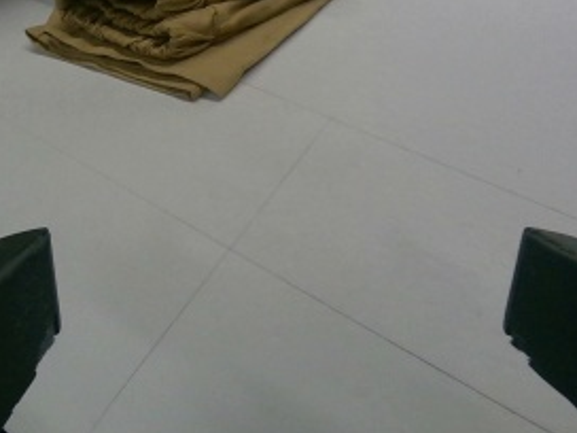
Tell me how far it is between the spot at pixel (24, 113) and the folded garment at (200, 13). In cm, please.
Approx. 11.7 centimetres.
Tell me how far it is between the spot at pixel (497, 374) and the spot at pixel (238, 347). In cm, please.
Approx. 9.7 centimetres.
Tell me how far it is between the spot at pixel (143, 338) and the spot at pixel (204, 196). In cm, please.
Approx. 7.4 centimetres.
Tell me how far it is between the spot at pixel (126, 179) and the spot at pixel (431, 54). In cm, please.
Approx. 19.0 centimetres.
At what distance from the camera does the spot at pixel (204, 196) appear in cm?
Approx. 22.2 centimetres.
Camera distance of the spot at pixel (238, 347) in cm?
Approx. 18.2 centimetres.
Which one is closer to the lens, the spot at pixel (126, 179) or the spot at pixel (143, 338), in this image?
The spot at pixel (143, 338).
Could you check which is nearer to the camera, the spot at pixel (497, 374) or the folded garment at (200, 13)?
The spot at pixel (497, 374).
